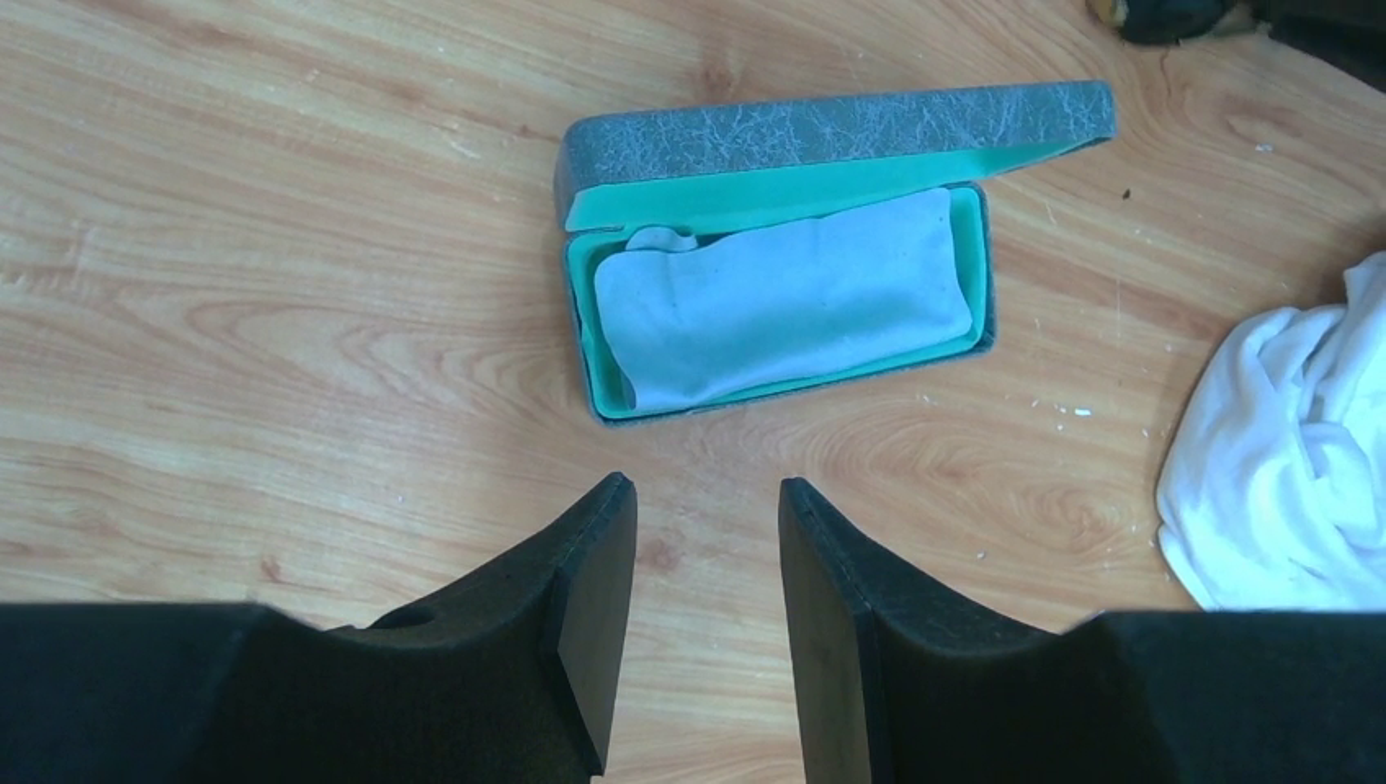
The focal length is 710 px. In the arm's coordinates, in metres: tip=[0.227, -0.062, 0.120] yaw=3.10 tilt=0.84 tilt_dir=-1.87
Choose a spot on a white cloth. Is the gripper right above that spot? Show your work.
White cloth: pixel (1272, 481)
Going straight down, the gripper lands at: (622, 429)
Offset right in the image ≈ 0.263 m
Offset up in the image ≈ -0.020 m
Image right, in the arm's axes = (cos(yaw), sin(yaw)) = (cos(3.10), sin(3.10)) = (-0.999, 0.042)
Image up, in the arm's axes = (-sin(yaw), cos(yaw)) = (-0.042, -0.999)
Move = offset right × image right + offset up × image up = 0.263 × (-0.999, 0.042) + (-0.020) × (-0.042, -0.999) = (-0.262, 0.031) m
Goal = tip + move = (0.227, -0.062) + (-0.262, 0.031) = (-0.035, -0.031) m
Length of the move = √((-0.262)² + 0.031²) = 0.264 m
Lined up (within 0.02 m)? 0.264 ≥ 0.02, so no
